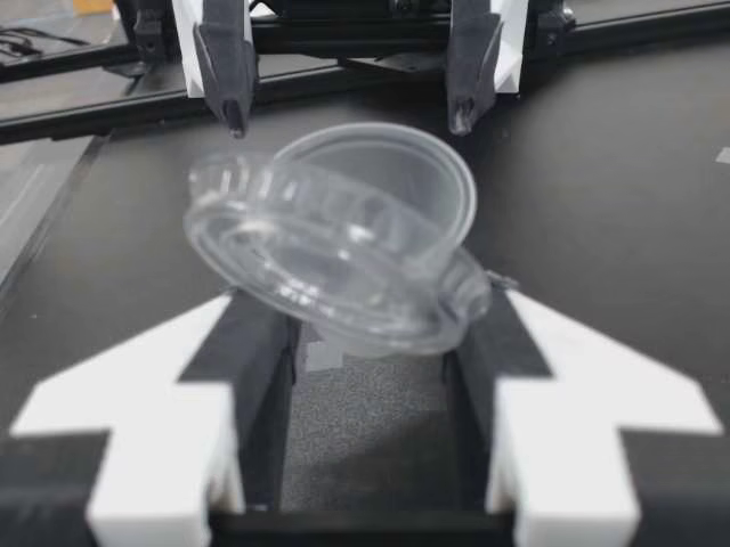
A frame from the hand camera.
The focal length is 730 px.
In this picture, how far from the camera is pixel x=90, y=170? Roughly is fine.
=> ~60cm
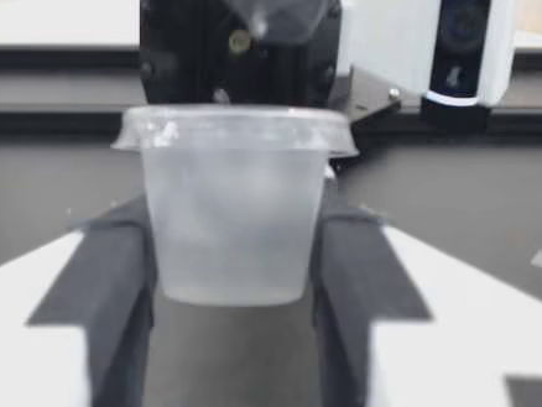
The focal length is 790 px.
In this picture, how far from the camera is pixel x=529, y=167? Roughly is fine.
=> ~63cm
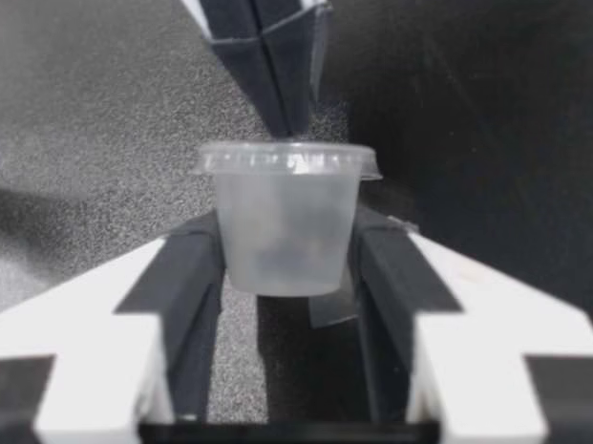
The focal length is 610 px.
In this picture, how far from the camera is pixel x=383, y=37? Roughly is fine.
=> ~16cm
